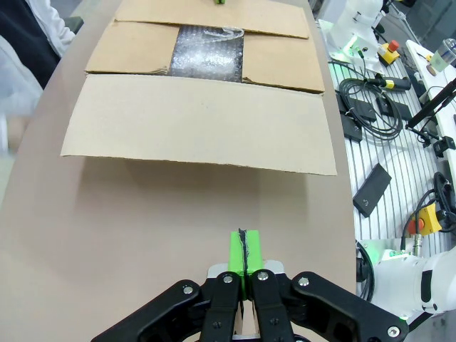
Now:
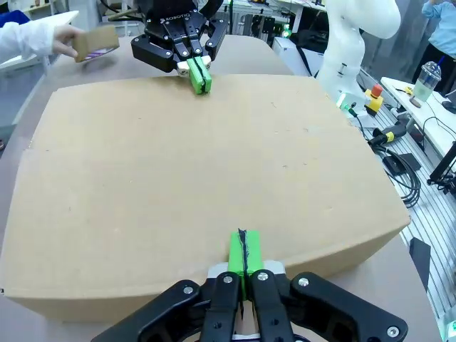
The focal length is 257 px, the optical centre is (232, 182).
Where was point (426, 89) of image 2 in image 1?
[442, 61]
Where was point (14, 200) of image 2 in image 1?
[101, 36]
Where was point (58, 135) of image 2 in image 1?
[130, 11]
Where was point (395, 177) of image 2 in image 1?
[382, 116]
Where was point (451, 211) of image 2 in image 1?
[429, 167]
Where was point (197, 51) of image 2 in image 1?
out of view
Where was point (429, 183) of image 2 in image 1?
[406, 126]
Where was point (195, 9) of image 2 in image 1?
out of view
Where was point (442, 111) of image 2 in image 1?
out of view
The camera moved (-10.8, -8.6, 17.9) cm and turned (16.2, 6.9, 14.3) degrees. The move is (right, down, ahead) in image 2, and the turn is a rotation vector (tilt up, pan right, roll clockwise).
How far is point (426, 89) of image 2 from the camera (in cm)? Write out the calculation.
Match in image 1: (442, 61)
Lens distortion: too large to triangulate
Estimated depth ≈ 70.9 cm
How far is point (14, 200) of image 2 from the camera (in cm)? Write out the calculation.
Match in image 1: (101, 36)
Lens distortion: too large to triangulate
Estimated depth ≈ 14.7 cm
